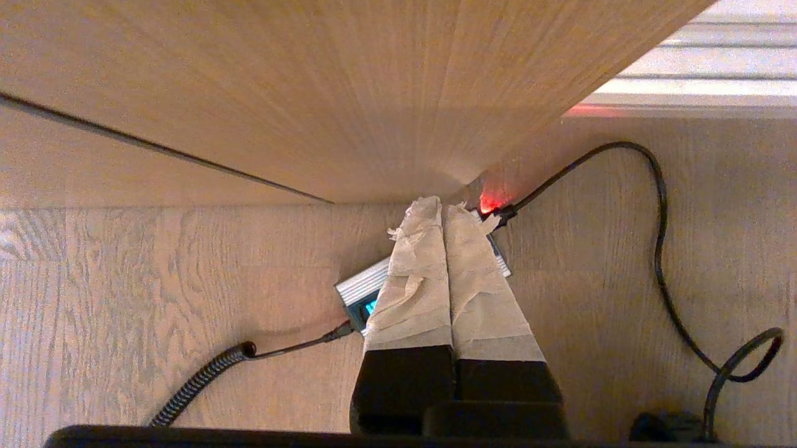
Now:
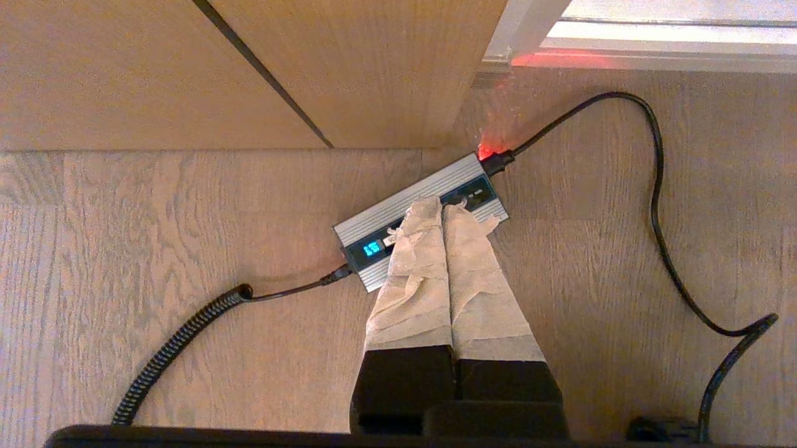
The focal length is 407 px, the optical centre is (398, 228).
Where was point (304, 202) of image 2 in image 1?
[306, 256]
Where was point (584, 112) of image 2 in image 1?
[587, 161]
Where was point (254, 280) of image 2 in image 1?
[258, 334]
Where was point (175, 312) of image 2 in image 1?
[180, 368]
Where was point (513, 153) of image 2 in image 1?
[515, 207]
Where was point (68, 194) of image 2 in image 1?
[70, 250]
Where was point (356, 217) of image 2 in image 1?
[358, 275]
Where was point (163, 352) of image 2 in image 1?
[169, 406]
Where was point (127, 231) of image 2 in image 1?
[130, 287]
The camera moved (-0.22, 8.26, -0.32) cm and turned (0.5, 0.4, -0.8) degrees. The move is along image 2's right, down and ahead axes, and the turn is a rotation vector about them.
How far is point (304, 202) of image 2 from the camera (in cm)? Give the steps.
Match in image 1: (306, 256)
Lens distortion: small
Corrected for the turn = (306, 256) rotated by (-0.5, -0.4, 0.8) degrees = (303, 258)
Disparity in y = 258 - 202 = 56 px
Pixels from centre = 258 - 228 = 30 px
Depth = (focal length × move down - pixels from centre × move ahead) / disparity = (407 × 8.26 - 30 × (-0.32)) / 56 = (3361.82 - (-9.6)) / 56 = 3371.42 / 56 = 60.2 cm
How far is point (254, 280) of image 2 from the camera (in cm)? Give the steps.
Match in image 1: (258, 334)
Lens distortion: small
Corrected for the turn = (258, 334) rotated by (-0.5, -0.4, 0.8) degrees = (253, 336)
Disparity in y = 336 - 280 = 56 px
Pixels from centre = 336 - 228 = 108 px
Depth = (focal length × move down - pixels from centre × move ahead) / disparity = (407 × 8.26 - 108 × (-0.32)) / 56 = (3361.82 - (-34.56)) / 56 = 3396.38 / 56 = 60.6 cm
